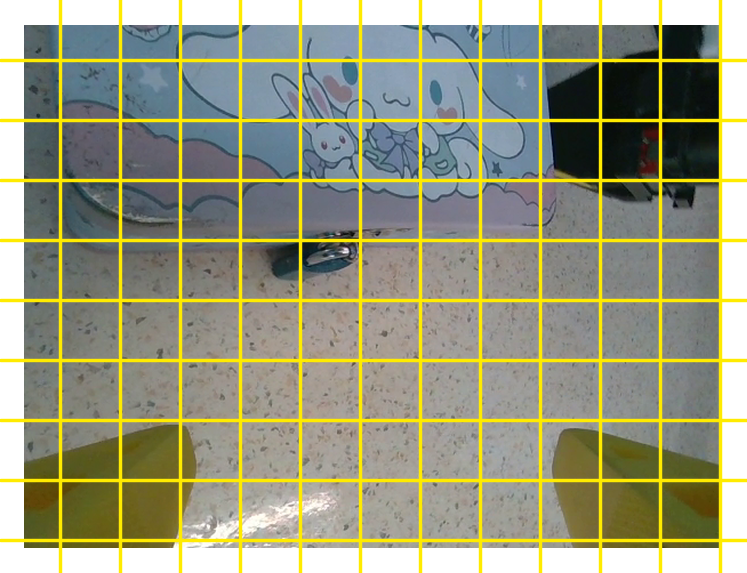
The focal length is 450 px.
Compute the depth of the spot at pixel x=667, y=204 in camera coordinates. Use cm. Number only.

44

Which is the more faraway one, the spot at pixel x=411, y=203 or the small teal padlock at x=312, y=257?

small teal padlock at x=312, y=257

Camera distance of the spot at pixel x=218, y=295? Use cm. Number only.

18

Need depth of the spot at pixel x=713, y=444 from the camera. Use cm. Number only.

47

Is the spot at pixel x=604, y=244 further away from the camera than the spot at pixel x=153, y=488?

Yes.

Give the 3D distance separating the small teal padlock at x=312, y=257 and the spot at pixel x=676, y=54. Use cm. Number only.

17

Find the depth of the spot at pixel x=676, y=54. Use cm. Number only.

19

